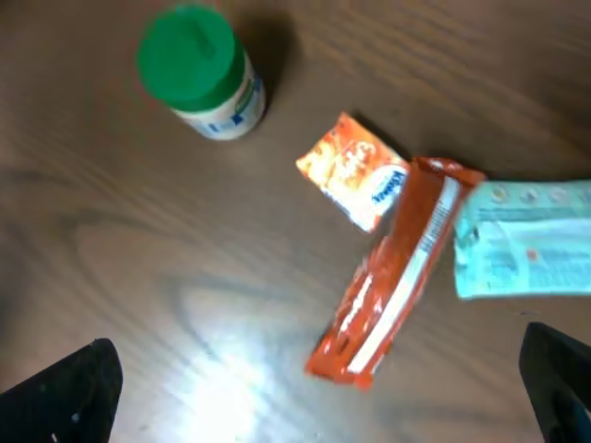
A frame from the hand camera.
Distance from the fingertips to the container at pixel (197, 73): 21.3 centimetres.
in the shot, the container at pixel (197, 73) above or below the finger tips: Above.
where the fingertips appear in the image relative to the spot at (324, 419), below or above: Above.
